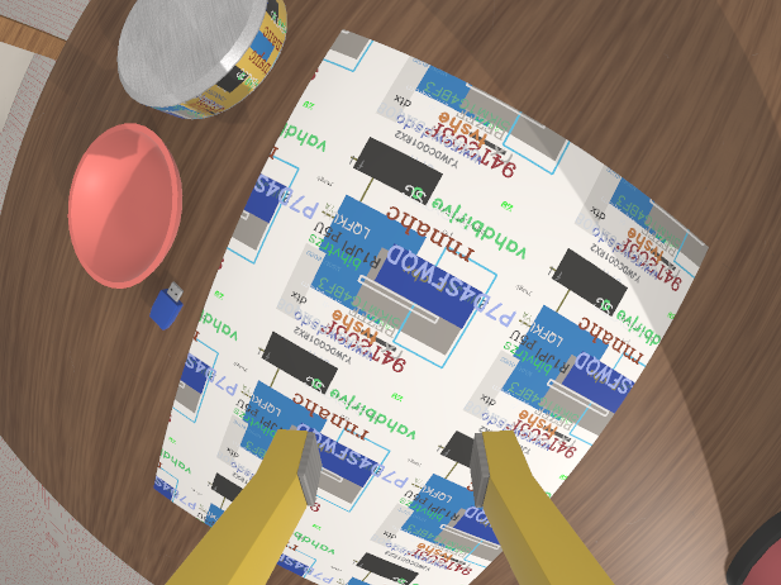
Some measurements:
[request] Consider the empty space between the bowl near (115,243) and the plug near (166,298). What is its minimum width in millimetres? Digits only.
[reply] 14
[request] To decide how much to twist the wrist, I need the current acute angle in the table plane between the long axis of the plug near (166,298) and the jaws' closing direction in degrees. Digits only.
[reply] 50
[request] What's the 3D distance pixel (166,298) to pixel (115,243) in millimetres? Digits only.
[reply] 46
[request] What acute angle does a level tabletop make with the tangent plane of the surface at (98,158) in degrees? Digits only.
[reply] 64
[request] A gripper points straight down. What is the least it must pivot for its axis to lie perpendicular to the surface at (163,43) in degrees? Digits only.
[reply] 0
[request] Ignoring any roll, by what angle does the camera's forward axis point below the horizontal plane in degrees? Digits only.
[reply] 79
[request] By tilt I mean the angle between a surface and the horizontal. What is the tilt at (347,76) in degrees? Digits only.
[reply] 0
